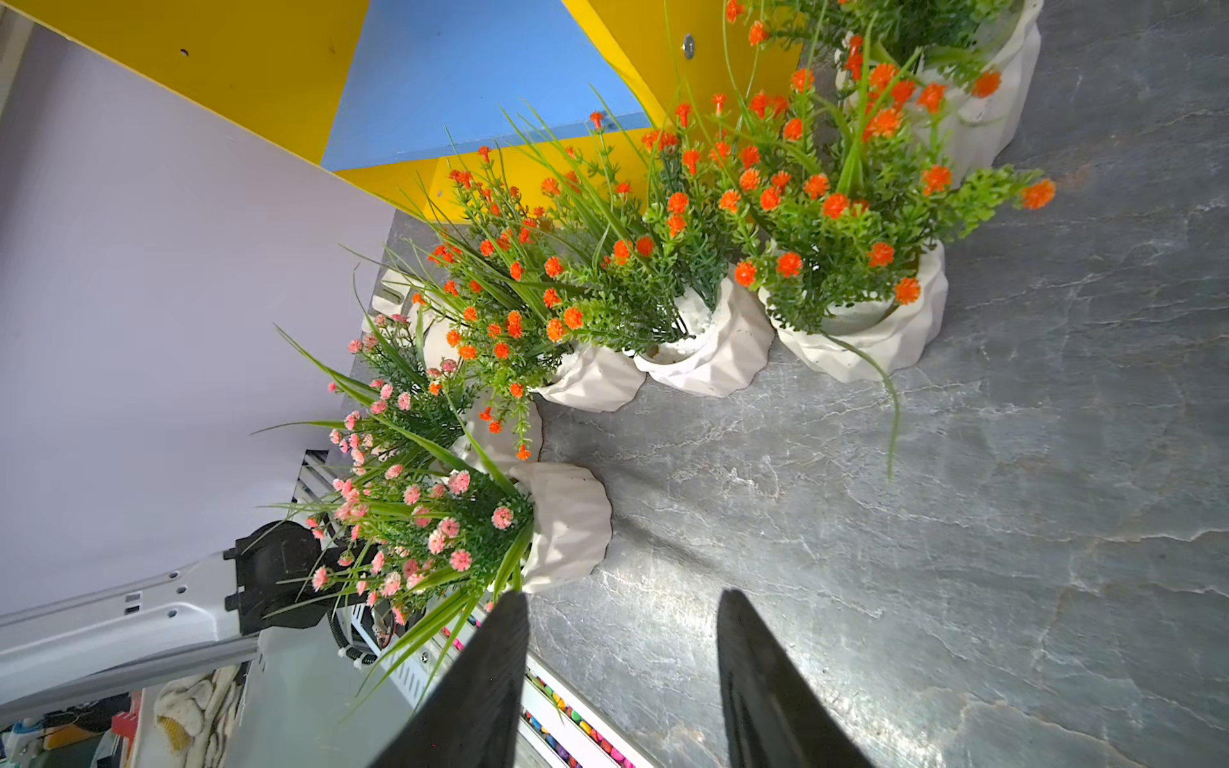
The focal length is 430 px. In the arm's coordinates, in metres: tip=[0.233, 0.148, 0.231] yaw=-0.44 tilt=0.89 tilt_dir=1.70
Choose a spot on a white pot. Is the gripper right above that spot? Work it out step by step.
White pot: pixel (898, 337)
Spot straight below the gripper: (815, 537)
Error right in the image ≈ 0.059 m
Error up in the image ≈ 0.094 m
Image right, in the arm's axes = (cos(yaw), sin(yaw)) = (cos(-0.44), sin(-0.44)) = (0.905, -0.426)
Image up, in the arm's axes = (-sin(yaw), cos(yaw)) = (0.426, 0.905)
Move = error right × image right + error up × image up = 0.059 × (0.905, -0.426) + 0.094 × (0.426, 0.905) = (0.093, 0.060) m
Target = tip + move = (0.233, 0.148) + (0.093, 0.060) = (0.326, 0.208) m
Distance to move = √(0.093² + 0.060²) = 0.111 m
Lined up (within 0.02 m)? 0.111 ≥ 0.02, so no
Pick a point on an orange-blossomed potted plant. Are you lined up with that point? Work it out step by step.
Orange-blossomed potted plant: pixel (655, 249)
Spot straight below the gripper: (815, 537)
Error right in the image ≈ -0.029 m
Error up in the image ≈ 0.127 m
Image right, in the arm's axes = (cos(yaw), sin(yaw)) = (cos(-0.44), sin(-0.44)) = (0.905, -0.426)
Image up, in the arm's axes = (-sin(yaw), cos(yaw)) = (0.426, 0.905)
Move = error right × image right + error up × image up = -0.029 × (0.905, -0.426) + 0.127 × (0.426, 0.905) = (0.028, 0.127) m
Target = tip + move = (0.233, 0.148) + (0.028, 0.127) = (0.261, 0.275) m
Distance to move = √(0.028² + 0.127²) = 0.130 m
Lined up (within 0.02 m)? 0.130 ≥ 0.02, so no
